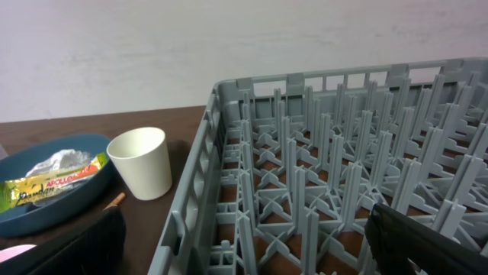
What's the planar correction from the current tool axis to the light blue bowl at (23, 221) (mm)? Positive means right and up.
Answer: -254, -137
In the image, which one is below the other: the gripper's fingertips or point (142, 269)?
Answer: point (142, 269)
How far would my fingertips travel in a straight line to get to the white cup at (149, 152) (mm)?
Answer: 239
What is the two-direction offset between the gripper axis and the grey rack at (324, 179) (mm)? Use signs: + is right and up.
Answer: 114, -127
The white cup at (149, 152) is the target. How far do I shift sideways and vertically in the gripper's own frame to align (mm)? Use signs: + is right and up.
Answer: -115, -73
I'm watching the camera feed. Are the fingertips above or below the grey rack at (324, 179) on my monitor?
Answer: below
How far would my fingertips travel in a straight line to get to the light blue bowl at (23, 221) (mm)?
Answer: 323
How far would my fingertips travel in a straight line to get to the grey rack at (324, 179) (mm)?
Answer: 276
